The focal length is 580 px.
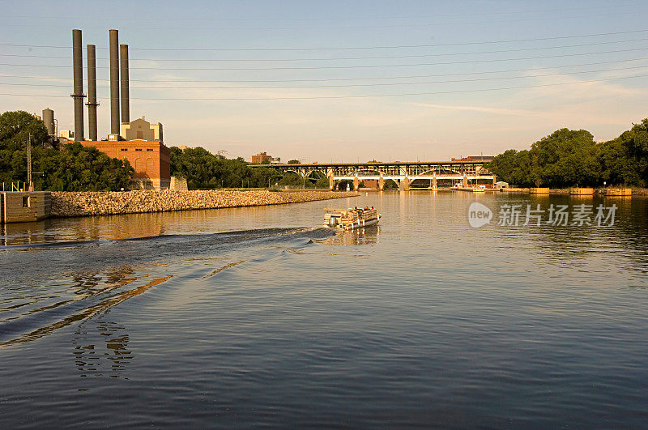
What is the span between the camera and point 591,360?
1559 cm

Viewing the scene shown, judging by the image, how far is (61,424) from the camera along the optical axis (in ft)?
37.6

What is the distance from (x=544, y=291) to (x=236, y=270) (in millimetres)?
15699

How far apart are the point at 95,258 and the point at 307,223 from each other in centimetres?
3545

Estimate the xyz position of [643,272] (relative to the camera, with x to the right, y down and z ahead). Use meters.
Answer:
(17.25, 3.10, 31.05)

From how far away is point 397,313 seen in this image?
2097 centimetres

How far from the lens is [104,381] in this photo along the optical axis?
13.8m

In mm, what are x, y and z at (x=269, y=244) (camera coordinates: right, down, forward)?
(-4185, 2294, 44031)

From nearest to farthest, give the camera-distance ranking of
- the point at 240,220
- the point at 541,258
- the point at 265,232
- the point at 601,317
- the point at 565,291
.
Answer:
the point at 601,317, the point at 565,291, the point at 541,258, the point at 265,232, the point at 240,220

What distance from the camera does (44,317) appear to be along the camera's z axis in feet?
65.2

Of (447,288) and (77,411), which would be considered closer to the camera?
(77,411)

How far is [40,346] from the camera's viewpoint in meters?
16.5

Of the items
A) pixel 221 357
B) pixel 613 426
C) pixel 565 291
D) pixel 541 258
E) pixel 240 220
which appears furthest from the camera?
pixel 240 220

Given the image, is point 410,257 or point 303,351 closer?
point 303,351

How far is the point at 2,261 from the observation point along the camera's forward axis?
33.8m

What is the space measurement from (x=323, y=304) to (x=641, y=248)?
30.9m

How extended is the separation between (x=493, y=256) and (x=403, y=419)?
2827cm

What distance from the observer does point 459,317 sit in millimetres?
20469

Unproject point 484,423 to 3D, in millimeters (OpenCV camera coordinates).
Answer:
(3236, 4207, 11578)

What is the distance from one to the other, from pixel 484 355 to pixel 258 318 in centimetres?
803

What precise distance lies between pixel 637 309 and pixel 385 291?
9833 millimetres

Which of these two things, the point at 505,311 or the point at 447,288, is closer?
the point at 505,311

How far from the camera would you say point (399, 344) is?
1702 centimetres
